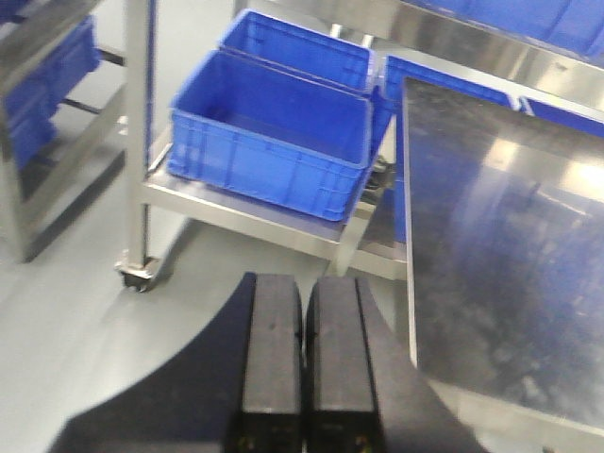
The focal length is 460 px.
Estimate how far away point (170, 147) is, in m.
1.090
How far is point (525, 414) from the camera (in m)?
0.321
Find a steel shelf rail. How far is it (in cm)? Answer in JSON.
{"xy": [39, 35], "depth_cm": 89.2}
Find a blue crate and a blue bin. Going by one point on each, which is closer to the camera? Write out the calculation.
Blue crate: at (274, 162), depth ~ 96.3 cm
Blue bin: at (569, 24), depth ~ 68.1 cm
Depths: 68.1 < 96.3
Closer to the camera: blue bin
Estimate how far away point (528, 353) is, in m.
0.355
